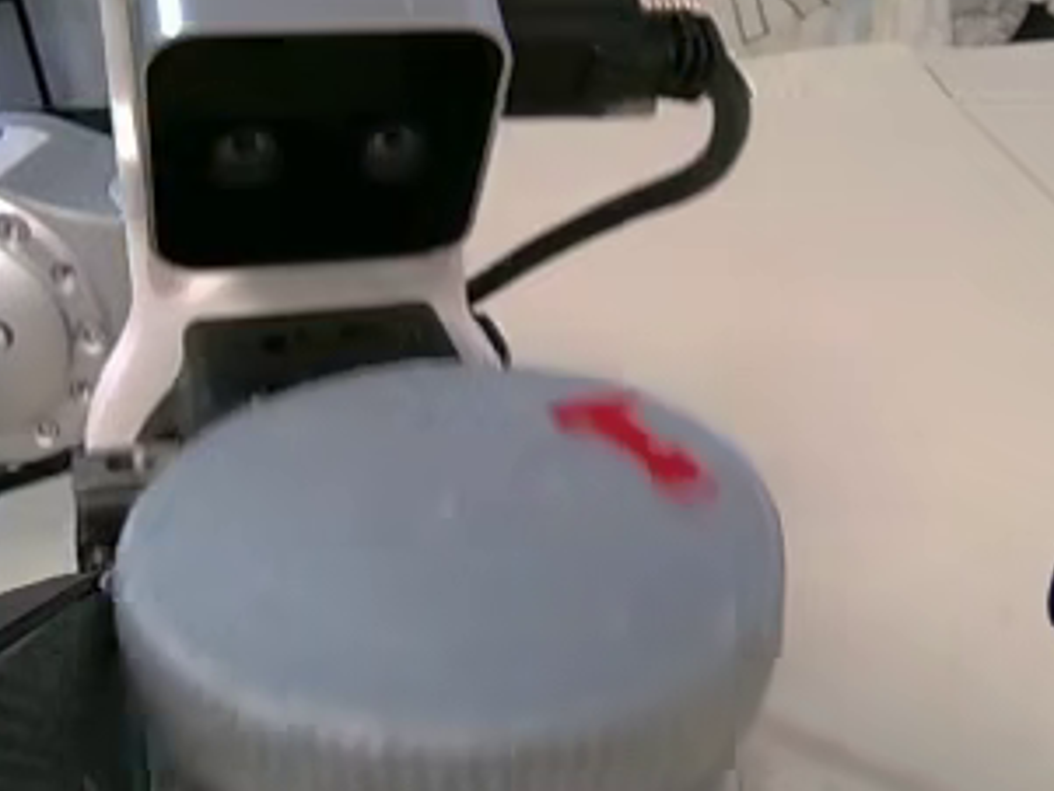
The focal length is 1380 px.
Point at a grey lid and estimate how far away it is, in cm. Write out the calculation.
Position in the image: (428, 596)
Endpoints: (117, 600), (782, 600)
Apparent size = 782 - 117 = 665 px
True size ~ 4.5 cm
Distance from the camera = focal length * true size / apparent size = 1380 * 4.5 / 665 = 9.3 cm
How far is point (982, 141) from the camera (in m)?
0.600
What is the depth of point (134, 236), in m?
0.173
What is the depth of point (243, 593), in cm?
9.3
